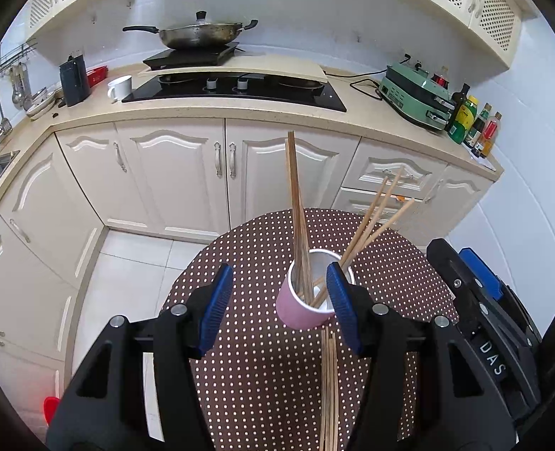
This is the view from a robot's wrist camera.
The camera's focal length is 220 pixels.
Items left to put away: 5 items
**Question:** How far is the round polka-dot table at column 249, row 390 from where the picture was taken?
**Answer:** The camera is separated from the round polka-dot table at column 249, row 390 by 0.233 meters.

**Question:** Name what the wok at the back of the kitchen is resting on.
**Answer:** A black portable burner

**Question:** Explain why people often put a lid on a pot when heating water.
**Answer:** A lid traps heat and steam, so the water boils faster.

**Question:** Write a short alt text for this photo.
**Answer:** A robot gripper reaches over a dotted surface in a kitchen with white cabinets.

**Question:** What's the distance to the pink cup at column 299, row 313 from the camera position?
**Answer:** Measured from the camera, the pink cup at column 299, row 313 is 0.237 meters away.

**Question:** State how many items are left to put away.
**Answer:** 5 items

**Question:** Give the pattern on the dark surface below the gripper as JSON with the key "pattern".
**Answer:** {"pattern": "polka dots"}

